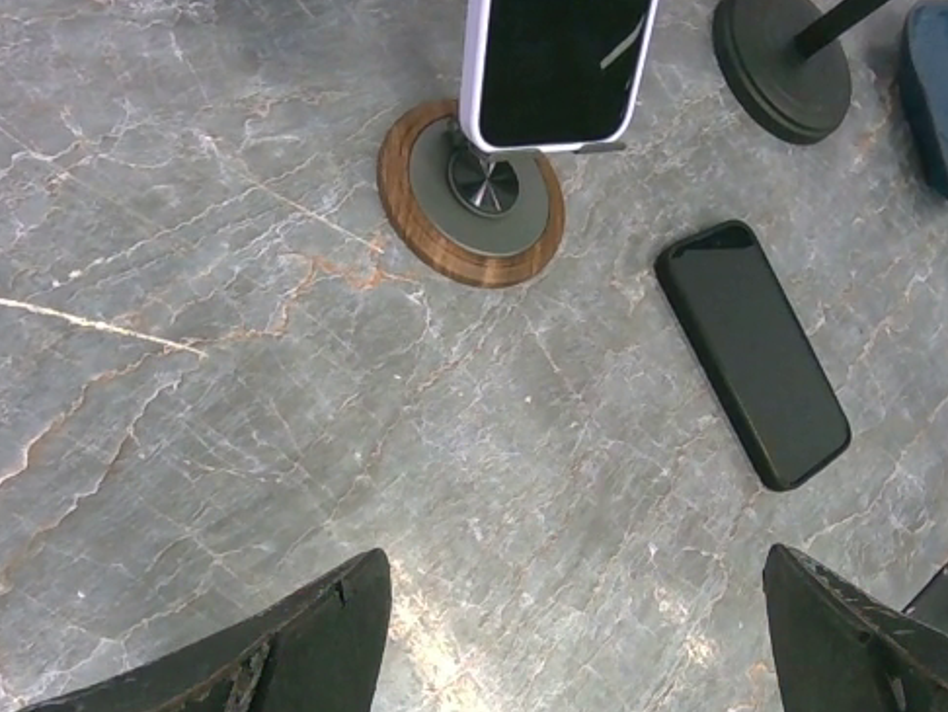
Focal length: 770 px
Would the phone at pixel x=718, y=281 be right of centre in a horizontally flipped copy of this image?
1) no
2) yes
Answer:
1)
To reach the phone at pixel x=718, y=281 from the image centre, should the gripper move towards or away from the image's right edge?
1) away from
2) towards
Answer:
2)
